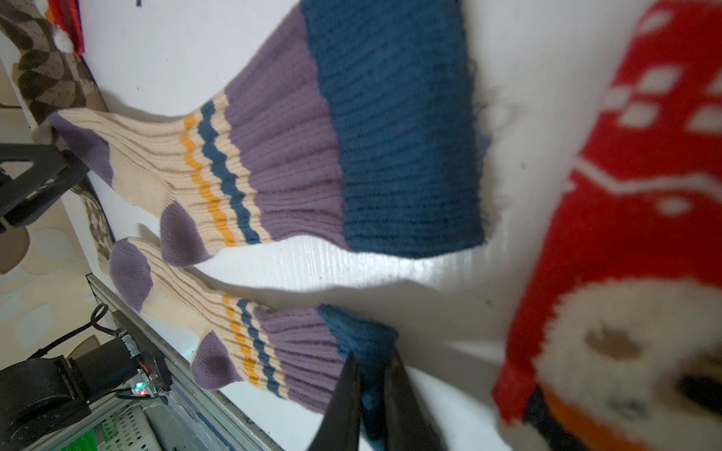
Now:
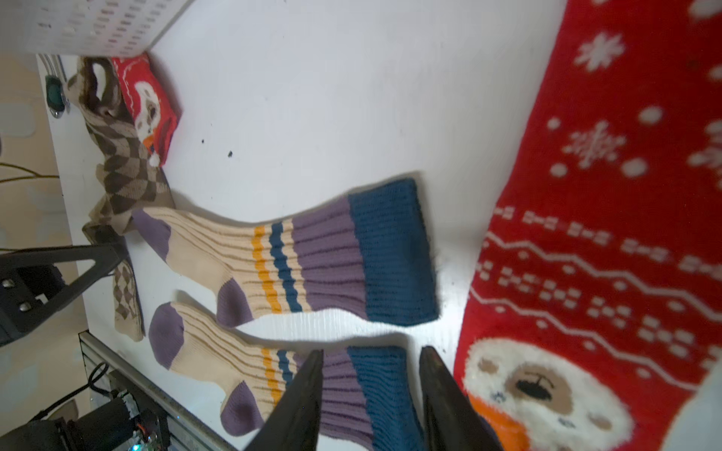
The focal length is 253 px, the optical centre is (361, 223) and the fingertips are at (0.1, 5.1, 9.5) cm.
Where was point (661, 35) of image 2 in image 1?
out of view
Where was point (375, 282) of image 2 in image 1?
[358, 179]
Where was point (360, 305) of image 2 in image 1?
[334, 224]
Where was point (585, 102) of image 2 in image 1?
out of view
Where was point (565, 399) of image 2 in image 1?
out of view
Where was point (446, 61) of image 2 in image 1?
out of view
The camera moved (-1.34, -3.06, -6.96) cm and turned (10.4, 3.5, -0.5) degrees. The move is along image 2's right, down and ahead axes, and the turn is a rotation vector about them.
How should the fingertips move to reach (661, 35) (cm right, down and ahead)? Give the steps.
Same point in image 1: out of view, so can't triangulate
Depth by eye ≈ 8.2 cm
Right of the camera ≈ 9.8 cm
Down from the camera ≈ -5.7 cm
From the fingertips = (right, down, depth) − fingertips = (9.8, -5.7, 8.2) − (0.1, 5.1, 9.5) = (9.7, -10.8, -1.3) cm
Between the fingers? no
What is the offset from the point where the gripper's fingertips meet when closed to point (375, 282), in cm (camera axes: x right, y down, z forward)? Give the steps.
Same point in image 1: (358, 179)
Lens distortion: small, but non-square pixels can throw off triangulation
Depth by eye ≈ 14.7 cm
Right of the camera ≈ 0.8 cm
Down from the camera ≈ 3.2 cm
From the fingertips = (right, down, depth) − fingertips = (0.8, 3.2, 14.7) − (0.1, 5.1, 9.5) = (0.7, -1.9, 5.2) cm
Between the fingers? no
